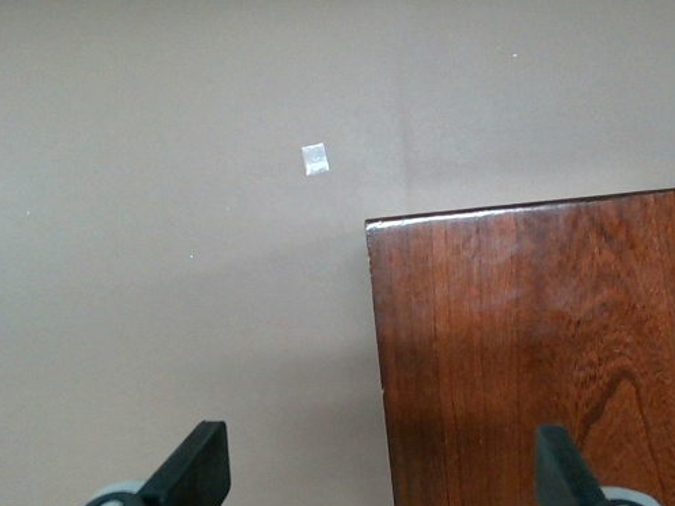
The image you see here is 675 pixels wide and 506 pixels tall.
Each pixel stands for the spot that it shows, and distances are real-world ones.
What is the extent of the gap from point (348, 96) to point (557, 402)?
1.187 ft

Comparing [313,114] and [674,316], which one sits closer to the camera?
[674,316]

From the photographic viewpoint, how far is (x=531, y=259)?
0.328 metres

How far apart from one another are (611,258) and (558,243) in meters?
0.035

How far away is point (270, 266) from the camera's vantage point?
56.0cm

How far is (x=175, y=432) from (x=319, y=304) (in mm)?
210

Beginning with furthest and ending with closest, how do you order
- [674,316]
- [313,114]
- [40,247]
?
1. [40,247]
2. [313,114]
3. [674,316]

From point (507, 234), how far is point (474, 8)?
0.311 metres

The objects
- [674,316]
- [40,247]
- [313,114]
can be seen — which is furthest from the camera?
[40,247]

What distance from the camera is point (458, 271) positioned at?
33.3cm

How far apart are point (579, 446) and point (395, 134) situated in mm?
342

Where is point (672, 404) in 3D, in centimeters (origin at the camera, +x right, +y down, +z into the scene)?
(21.7, 9.8, 32.0)

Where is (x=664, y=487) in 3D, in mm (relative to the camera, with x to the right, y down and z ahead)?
(214, 154, 322)

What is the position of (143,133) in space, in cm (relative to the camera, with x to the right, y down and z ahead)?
(-20.3, -12.5, 57.1)

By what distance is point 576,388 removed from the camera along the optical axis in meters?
0.327

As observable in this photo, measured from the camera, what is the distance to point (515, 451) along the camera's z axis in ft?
1.091

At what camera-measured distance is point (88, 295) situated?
0.583 m

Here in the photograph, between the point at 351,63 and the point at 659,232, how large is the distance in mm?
347

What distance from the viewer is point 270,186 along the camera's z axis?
1.829ft

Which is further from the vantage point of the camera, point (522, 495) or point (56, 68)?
point (56, 68)

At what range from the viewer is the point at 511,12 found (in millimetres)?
525

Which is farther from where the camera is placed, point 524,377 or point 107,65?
point 107,65

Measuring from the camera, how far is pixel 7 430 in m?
0.598
